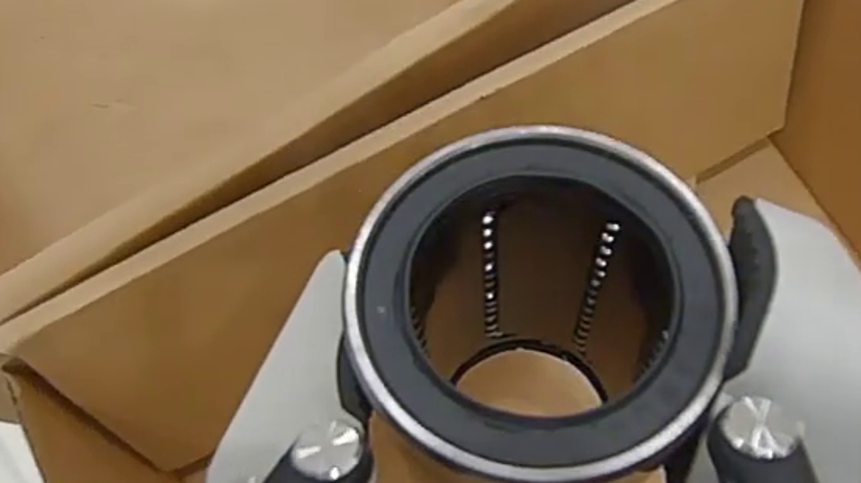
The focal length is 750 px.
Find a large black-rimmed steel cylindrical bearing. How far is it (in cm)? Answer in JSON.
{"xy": [537, 287], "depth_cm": 12.7}
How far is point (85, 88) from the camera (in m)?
0.232
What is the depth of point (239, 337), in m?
0.174
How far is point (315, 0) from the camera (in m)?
0.241
